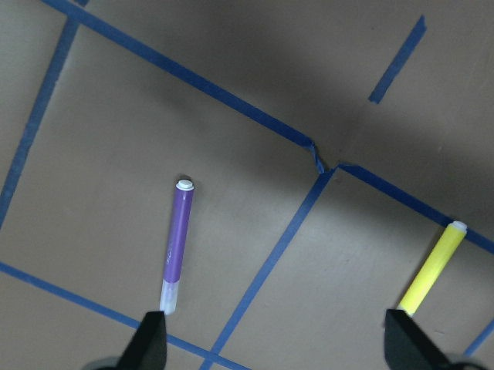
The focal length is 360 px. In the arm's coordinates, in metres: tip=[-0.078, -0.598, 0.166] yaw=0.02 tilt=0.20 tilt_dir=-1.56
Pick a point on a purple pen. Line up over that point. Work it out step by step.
Purple pen: at (184, 192)
Going straight down, the gripper lands at: (263, 194)
Gap right in the image ≈ -0.068 m
Gap up in the image ≈ 0.006 m
Image right, in the arm's axes = (cos(yaw), sin(yaw)) = (cos(0.02), sin(0.02)) = (1.000, 0.020)
Image up, in the arm's axes = (-sin(yaw), cos(yaw)) = (-0.020, 1.000)
Move = gap right × image right + gap up × image up = -0.068 × (1.000, 0.020) + 0.006 × (-0.020, 1.000) = (-0.068, 0.005) m
Goal = tip + move = (-0.078, -0.598) + (-0.068, 0.005) = (-0.146, -0.593) m
Distance to move = √((-0.068)² + 0.005²) = 0.068 m
Already lined up (within 0.02 m)? 0.068 ≥ 0.02, so no
